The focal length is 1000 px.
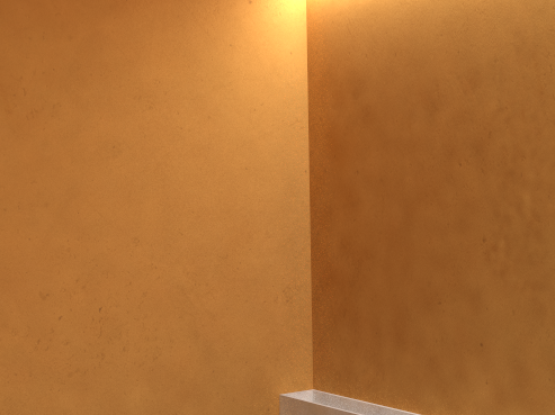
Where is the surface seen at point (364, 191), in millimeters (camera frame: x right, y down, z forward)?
(500, -91, 5724)

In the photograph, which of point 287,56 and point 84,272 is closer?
point 84,272

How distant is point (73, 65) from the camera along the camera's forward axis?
5.34m

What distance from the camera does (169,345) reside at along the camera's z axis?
564 centimetres

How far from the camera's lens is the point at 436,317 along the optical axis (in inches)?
206

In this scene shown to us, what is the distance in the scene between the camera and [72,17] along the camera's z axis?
17.5 ft

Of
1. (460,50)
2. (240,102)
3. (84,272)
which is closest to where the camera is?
(460,50)

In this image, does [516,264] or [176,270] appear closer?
[516,264]

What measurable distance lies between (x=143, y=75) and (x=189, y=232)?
3.00ft

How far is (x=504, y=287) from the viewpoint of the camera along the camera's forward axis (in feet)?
15.8

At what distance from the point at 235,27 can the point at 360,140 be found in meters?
1.00

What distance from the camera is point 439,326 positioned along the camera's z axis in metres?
5.21

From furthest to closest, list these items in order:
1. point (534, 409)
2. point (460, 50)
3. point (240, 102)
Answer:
1. point (240, 102)
2. point (460, 50)
3. point (534, 409)

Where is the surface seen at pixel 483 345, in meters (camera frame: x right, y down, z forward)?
(1.03, 0.69, 4.95)

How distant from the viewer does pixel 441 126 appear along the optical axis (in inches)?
204

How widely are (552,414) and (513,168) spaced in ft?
3.84

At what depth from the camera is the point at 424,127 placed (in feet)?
17.3

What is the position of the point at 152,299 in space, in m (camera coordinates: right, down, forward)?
(-0.69, 0.51, 5.58)

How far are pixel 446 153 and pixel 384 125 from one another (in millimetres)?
530

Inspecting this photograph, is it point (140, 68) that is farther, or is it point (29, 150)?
point (140, 68)

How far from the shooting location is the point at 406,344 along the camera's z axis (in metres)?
5.43

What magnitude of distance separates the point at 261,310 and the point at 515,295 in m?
1.74

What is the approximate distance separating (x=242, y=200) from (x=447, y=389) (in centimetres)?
165
